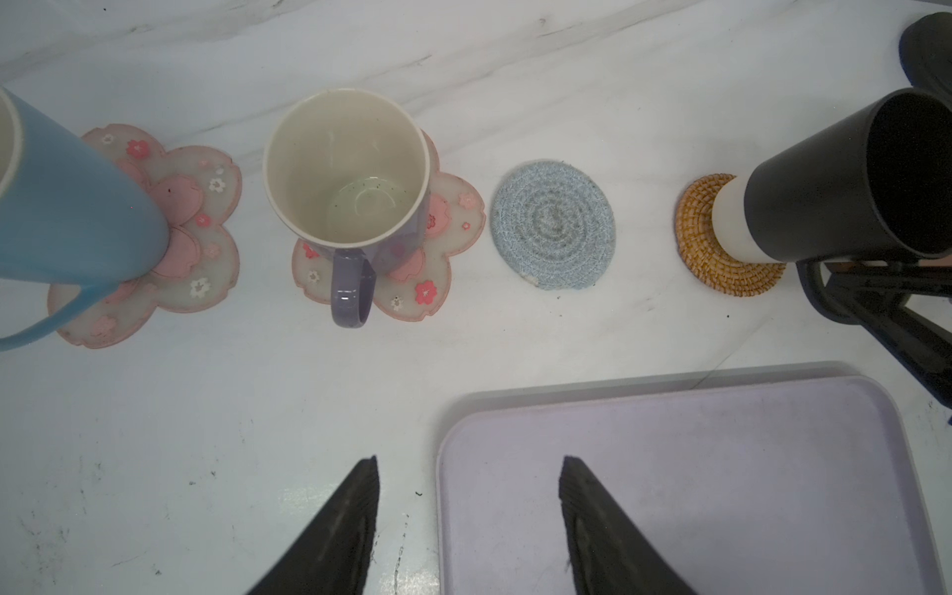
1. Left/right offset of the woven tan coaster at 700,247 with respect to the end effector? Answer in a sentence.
The lateral move that lines the hand up with the woven tan coaster at 700,247 is 19.9 cm to the right.
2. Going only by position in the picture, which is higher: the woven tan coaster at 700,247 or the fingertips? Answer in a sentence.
In the picture, the woven tan coaster at 700,247 appears higher than the fingertips.
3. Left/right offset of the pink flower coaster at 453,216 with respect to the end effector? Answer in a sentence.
The lateral move that lines the hand up with the pink flower coaster at 453,216 is 1.4 cm to the left.
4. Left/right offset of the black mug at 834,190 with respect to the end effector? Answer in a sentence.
The lateral move that lines the hand up with the black mug at 834,190 is 20.7 cm to the right.
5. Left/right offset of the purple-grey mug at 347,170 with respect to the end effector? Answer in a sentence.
The lateral move that lines the hand up with the purple-grey mug at 347,170 is 9.1 cm to the left.
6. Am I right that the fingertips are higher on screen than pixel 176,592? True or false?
True.
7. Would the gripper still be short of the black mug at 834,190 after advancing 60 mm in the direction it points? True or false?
True
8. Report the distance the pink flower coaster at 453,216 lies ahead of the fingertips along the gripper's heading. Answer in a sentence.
The forward offset of the pink flower coaster at 453,216 from the gripper's fingertips along the gripper's pointing direction is 20.7 cm.
